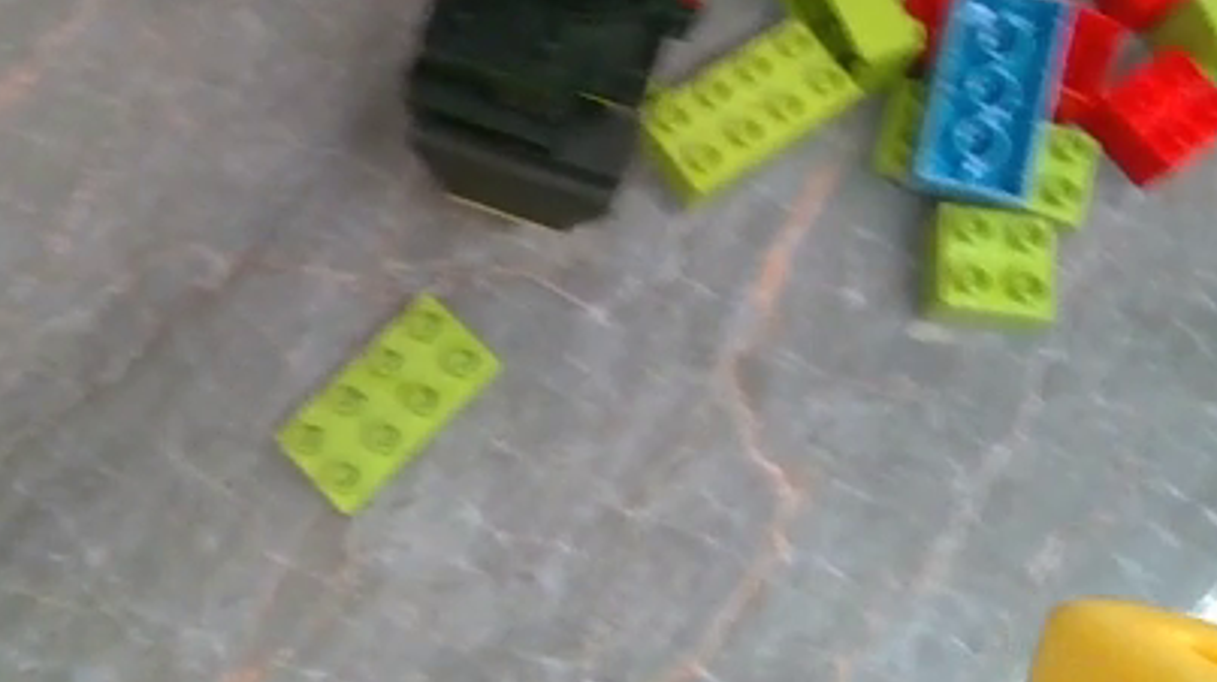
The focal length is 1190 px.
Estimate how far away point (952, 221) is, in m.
0.355
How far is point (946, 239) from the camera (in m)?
0.353
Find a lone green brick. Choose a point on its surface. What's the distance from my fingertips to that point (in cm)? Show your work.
Where the fingertips would meet: at (453, 650), depth: about 9.4 cm
Lone green brick: at (385, 396), depth: about 35.3 cm
Ahead = object depth - fingertip depth = 35.3 - 9.4 = 25.9 cm
Right of the fingertips: about -1.7 cm
Down from the fingertips: about 2.0 cm
Straight-line distance = sqrt(ahead^2 + right^2 + down^2) = sqrt(25.9^2 + (-1.7)^2 + 2.0^2) = 26.0 cm
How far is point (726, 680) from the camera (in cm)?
33.0
